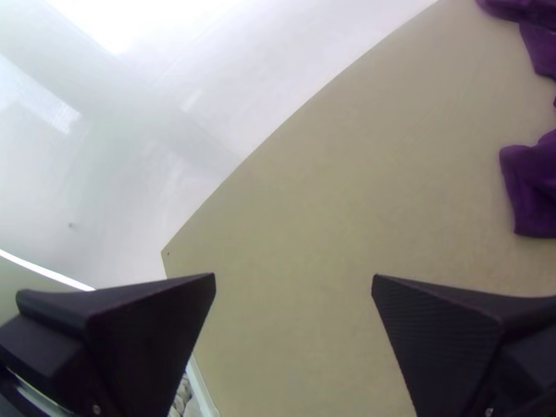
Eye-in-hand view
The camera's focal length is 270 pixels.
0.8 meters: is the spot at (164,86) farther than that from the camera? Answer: No
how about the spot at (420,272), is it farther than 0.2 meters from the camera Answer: Yes
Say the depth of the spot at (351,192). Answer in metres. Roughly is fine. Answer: 0.34 meters
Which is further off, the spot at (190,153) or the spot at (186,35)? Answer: The spot at (190,153)
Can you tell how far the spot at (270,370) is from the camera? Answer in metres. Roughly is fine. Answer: 0.30 meters
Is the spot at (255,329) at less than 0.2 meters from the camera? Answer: No
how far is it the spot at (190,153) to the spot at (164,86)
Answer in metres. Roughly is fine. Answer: 0.17 meters
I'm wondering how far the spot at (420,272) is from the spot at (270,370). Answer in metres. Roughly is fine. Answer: 0.22 meters
